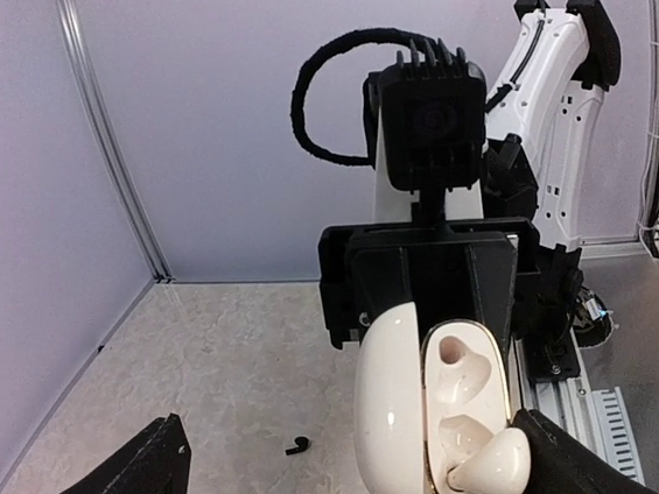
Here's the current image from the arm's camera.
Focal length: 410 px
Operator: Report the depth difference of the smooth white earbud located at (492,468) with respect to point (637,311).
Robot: about -41.0 centimeters
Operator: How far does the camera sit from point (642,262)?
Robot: about 56.5 centimeters
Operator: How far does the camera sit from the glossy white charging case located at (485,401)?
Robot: about 9.4 centimeters
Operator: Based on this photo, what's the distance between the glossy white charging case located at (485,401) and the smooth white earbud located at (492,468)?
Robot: about 2.1 centimeters
